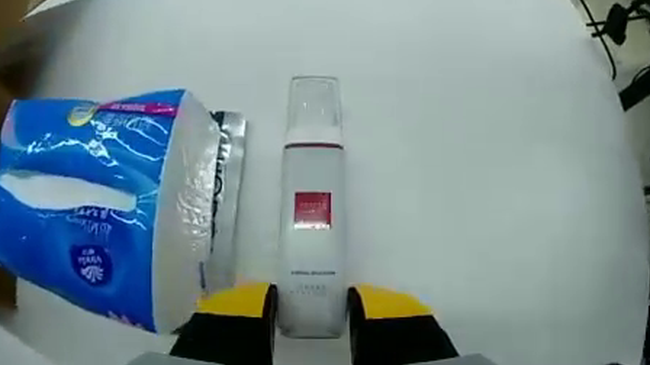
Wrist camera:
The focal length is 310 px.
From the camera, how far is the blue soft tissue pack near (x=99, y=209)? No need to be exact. 9cm
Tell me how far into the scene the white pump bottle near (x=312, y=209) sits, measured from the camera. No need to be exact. 13cm
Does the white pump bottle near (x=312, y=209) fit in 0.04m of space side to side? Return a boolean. true
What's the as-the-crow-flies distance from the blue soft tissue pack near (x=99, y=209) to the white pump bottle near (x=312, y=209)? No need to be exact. 8cm
